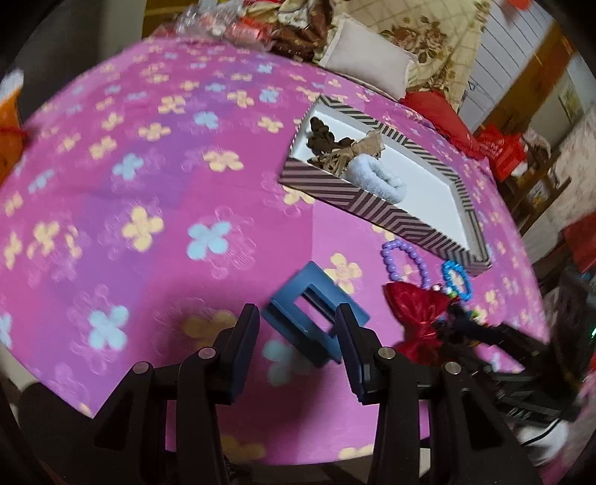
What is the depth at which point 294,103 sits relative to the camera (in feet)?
1.141

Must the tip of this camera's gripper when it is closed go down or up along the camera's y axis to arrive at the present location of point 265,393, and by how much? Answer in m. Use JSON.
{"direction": "down", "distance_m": 0.064}

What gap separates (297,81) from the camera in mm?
429

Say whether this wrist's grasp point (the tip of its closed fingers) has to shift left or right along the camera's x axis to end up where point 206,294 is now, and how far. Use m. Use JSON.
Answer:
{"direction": "left", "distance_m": 0.067}

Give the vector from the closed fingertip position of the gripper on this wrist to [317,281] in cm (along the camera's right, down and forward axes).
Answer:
(1.4, -1.2, 3.3)

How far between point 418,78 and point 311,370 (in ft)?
4.124

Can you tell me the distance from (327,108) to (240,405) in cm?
42.3

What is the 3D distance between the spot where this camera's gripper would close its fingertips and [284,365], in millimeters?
52

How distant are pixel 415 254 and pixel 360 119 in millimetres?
258

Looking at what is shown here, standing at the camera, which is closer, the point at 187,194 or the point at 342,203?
the point at 187,194

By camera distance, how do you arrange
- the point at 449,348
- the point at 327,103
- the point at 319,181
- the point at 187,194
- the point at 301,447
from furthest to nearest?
the point at 327,103 → the point at 319,181 → the point at 187,194 → the point at 449,348 → the point at 301,447

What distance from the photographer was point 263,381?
0.457 ft

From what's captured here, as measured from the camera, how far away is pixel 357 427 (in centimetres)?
13.8

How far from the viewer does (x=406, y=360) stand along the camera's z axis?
7.0cm

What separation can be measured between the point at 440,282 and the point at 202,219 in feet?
0.903

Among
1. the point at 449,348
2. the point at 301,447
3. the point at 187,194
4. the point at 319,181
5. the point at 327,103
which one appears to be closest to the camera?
the point at 301,447

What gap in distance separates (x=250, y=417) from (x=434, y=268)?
25.9 cm

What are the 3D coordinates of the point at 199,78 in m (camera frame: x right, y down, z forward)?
(-0.190, -0.330, 0.318)

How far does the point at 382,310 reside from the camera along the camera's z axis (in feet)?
0.654

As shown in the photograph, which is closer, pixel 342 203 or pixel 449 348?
pixel 449 348

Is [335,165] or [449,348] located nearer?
[449,348]

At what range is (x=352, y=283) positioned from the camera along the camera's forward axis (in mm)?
203

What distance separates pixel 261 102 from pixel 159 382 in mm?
386

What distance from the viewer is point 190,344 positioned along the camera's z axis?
135 mm

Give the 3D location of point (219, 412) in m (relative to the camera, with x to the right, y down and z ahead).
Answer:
(-0.052, 0.107, 0.118)

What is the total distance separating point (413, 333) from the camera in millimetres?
183

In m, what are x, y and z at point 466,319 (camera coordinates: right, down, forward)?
(0.166, 0.068, 0.174)
